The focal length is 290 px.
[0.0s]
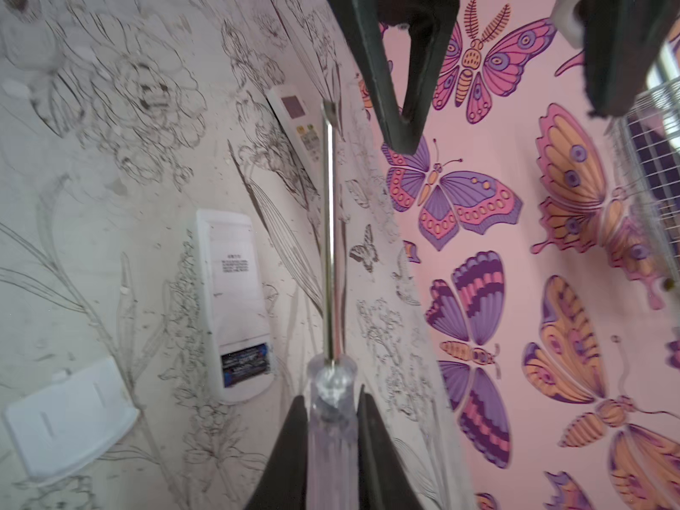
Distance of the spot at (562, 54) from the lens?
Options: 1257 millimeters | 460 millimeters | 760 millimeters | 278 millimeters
460 millimeters
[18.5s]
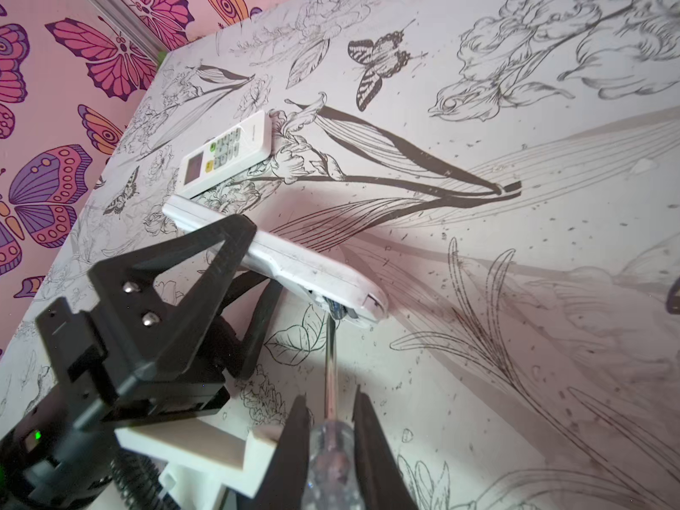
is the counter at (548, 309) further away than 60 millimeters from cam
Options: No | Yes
Yes
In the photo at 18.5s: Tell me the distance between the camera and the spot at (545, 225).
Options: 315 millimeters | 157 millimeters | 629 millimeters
157 millimeters
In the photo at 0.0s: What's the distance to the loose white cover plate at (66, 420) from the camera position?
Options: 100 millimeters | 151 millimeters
151 millimeters
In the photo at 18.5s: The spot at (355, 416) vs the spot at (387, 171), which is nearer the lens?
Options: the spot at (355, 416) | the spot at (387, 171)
the spot at (355, 416)
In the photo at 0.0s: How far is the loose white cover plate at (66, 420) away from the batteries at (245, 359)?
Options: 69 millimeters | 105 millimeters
105 millimeters
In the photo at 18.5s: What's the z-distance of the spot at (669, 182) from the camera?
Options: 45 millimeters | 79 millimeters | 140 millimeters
140 millimeters
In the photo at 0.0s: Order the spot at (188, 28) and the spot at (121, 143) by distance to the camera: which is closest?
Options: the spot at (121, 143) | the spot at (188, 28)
the spot at (121, 143)
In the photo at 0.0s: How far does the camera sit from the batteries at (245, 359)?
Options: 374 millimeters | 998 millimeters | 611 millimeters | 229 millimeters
229 millimeters
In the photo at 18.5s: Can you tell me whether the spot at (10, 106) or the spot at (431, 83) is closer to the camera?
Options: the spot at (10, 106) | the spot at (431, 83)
the spot at (431, 83)
